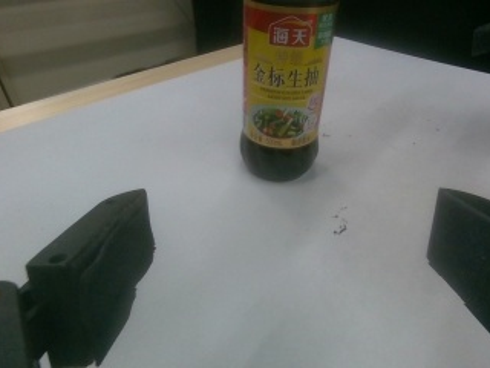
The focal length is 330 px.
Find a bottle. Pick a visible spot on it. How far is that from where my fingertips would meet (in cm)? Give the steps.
Where the fingertips would meet: at (285, 206), depth ~ 11.4 cm
Bottle: at (285, 98), depth ~ 22.4 cm
Forward = object depth - fingertip depth = 22.4 - 11.4 = 11.0 cm
Right of the fingertips ~ 0.9 cm
Down from the fingertips ~ -6.5 cm
Total distance = sqrt(forward**2 + right**2 + down**2) = sqrt(11.0**2 + 0.9**2 + (-6.5)**2) = 12.8 cm
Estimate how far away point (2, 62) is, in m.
1.196
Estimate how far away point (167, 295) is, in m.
0.191
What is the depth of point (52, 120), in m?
0.346
